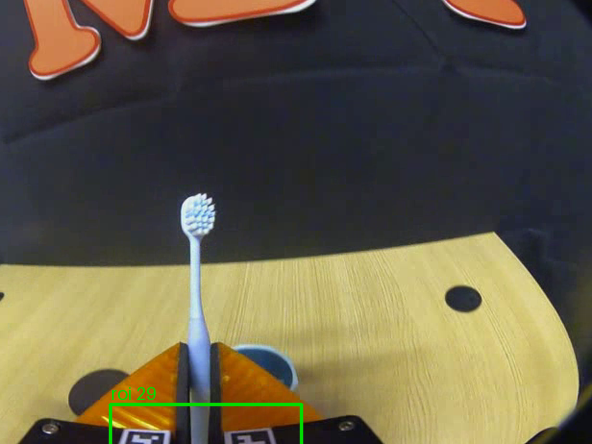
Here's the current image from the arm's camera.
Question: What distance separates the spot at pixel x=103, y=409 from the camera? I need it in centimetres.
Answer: 6.9 centimetres

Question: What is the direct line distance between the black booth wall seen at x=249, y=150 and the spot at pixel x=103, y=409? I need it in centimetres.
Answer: 33.1 centimetres

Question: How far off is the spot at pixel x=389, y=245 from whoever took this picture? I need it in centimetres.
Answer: 45.7 centimetres

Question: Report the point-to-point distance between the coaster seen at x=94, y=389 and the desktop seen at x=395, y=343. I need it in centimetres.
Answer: 35.1 centimetres

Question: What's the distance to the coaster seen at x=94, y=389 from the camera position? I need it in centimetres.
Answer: 25.5 centimetres

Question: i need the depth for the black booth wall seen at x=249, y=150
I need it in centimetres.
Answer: 35.4 centimetres

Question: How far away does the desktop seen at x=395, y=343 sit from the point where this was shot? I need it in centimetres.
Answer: 31.2 centimetres

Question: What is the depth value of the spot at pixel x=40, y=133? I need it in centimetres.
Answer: 30.3 centimetres

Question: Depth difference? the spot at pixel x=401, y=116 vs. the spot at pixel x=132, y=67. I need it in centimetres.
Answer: 6.7 centimetres

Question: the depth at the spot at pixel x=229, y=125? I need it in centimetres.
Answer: 33.3 centimetres

